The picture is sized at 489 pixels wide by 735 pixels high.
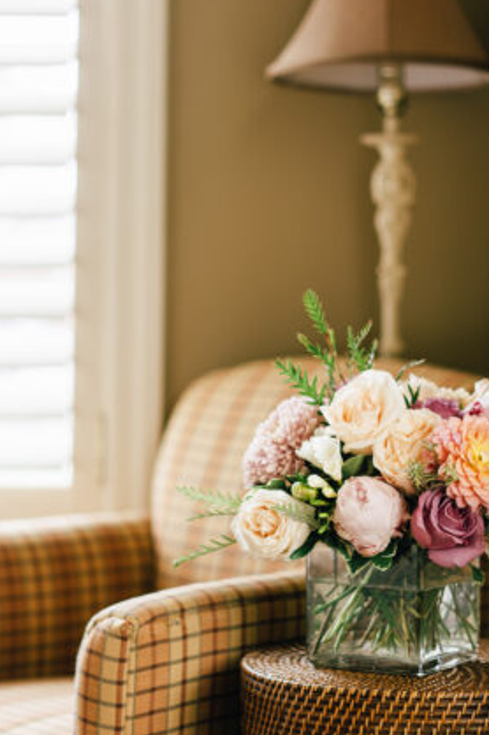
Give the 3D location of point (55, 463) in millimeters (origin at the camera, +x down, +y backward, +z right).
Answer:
(190, -2581, -375)

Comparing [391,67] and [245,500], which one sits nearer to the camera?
[245,500]

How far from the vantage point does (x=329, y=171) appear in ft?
8.27

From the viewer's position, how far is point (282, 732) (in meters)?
1.56

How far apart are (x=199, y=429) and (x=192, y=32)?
31.5 inches

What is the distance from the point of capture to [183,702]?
163 centimetres

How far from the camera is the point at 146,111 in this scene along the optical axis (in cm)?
251

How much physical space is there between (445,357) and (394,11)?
709mm

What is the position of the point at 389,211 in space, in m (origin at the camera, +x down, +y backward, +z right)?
(-0.28, -2.32, 0.26)

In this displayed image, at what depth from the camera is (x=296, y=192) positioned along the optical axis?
252cm

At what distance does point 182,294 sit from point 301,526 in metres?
1.09

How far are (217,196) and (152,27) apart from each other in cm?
35

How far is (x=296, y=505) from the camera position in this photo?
154cm

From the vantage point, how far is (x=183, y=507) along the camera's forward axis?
7.46 ft

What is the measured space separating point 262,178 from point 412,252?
0.33m

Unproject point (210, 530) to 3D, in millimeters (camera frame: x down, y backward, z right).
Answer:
(275, -2198, -58)

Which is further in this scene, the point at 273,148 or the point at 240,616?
the point at 273,148

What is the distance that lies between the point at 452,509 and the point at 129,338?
118 cm

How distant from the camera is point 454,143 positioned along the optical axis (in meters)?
2.51

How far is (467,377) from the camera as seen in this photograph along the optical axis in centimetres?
214

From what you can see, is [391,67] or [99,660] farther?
[391,67]
